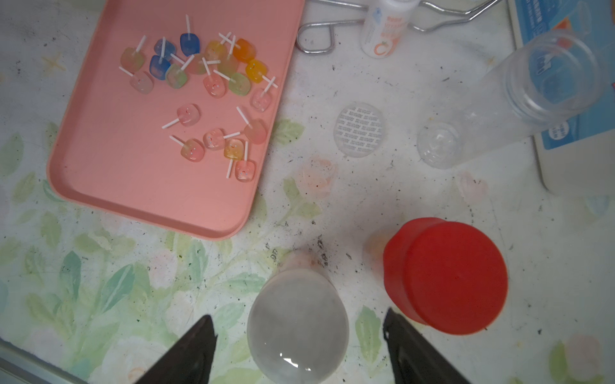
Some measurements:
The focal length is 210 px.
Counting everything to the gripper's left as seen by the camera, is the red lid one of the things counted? no
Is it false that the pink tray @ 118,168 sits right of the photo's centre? yes
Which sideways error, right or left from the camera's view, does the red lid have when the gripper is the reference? right
